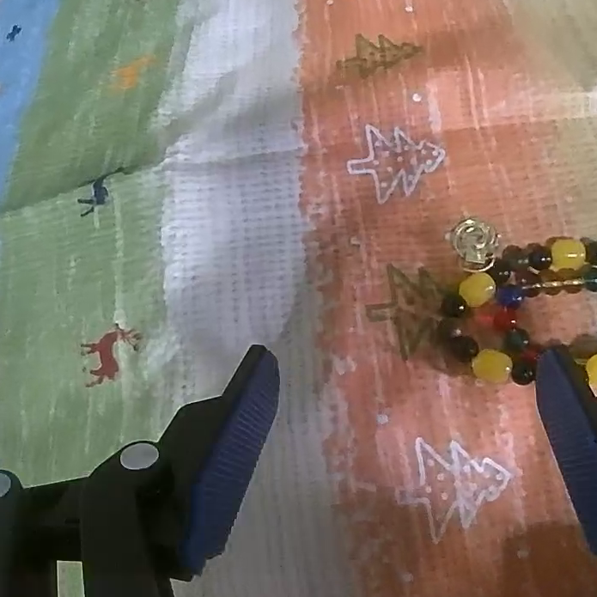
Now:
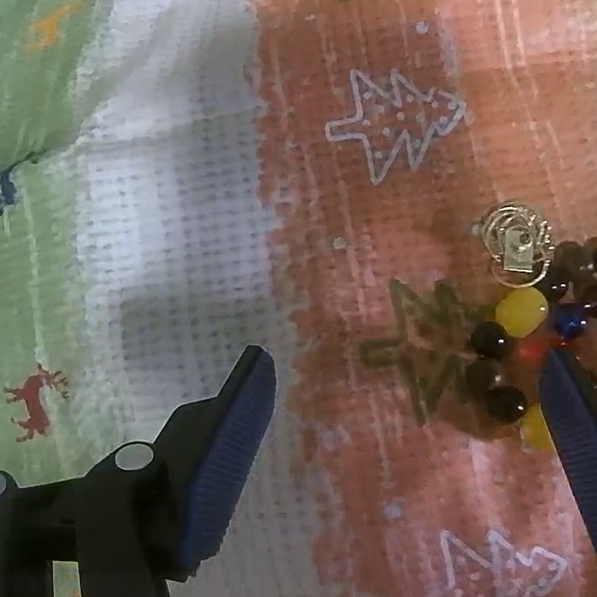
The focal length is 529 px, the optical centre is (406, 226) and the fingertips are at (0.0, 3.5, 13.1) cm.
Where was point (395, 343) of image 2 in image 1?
[389, 306]
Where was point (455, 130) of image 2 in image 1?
[437, 169]
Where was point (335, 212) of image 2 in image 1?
[352, 220]
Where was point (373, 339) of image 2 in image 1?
[374, 303]
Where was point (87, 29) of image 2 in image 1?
[164, 80]
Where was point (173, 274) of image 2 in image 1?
[235, 257]
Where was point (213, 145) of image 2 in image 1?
[268, 171]
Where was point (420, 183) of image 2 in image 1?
[411, 204]
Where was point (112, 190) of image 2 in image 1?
[191, 196]
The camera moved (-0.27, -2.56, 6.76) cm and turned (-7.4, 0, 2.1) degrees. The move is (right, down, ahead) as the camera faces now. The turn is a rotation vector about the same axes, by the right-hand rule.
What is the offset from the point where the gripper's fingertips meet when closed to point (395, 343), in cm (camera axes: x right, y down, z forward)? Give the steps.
Match in image 1: (389, 306)
Lens distortion: small
With the camera's turn undone = (389, 306) rotated by (7.4, 0, -2.1) degrees = (391, 238)
Parallax in y = 238 − 343 = -105 px
Pixels from centre = 238 − 226 = 12 px
Depth = (focal length × move down − pixels from centre × move ahead) ÷ parallax = (529 × (-2.56) − 12 × 6.76) ÷ (-105) = (-1354.24 − 81.12) ÷ (-105) = -1435.36 ÷ (-105) = 13.7 cm
Right of the camera = (x − centre x) × depth ÷ focal length = (395 − 406) × 13.7 ÷ 529 = -0.3 cm
Down from the camera = (y − centre y) × depth ÷ focal length = (343 − 226) × 13.7 ÷ 529 = 3.0 cm
Offset = (right, down, depth) − fingertips = (-0.3, 3.0, 13.7) − (0.0, 3.5, 13.1) = (-0.3, -0.5, 0.6) cm
Between the fingers? maybe
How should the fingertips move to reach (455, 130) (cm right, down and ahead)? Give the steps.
Match in image 1: (437, 169)
Lens distortion: too large to triangulate
Estimated depth ≈ 15.4 cm
Right of the camera = (x − centre x) × depth ÷ focal length = (455 − 406) × 15.4 ÷ 529 = 1.4 cm
Down from the camera = (y − centre y) × depth ÷ focal length = (130 − 226) × 15.4 ÷ 529 = -2.8 cm
Offset = (right, down, depth) − fingertips = (1.4, -2.8, 15.4) − (0.0, 3.5, 13.1) = (1.4, -6.3, 2.3) cm
Between the fingers? no
